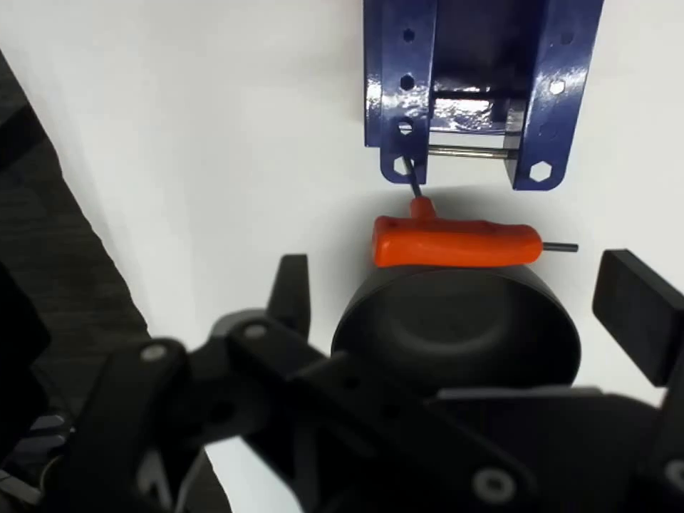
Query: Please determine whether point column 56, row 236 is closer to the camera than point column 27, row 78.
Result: No
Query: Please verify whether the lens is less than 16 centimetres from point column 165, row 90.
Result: No
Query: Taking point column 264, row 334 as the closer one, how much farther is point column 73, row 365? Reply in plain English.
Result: 173.3 centimetres more distance.
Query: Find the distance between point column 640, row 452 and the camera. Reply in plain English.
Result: The camera is 6.8 centimetres from point column 640, row 452.
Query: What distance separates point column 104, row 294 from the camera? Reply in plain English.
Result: Point column 104, row 294 sits about 166.1 centimetres away.
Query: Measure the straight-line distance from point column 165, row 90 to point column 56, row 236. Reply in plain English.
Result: I'd say 137.3 centimetres.
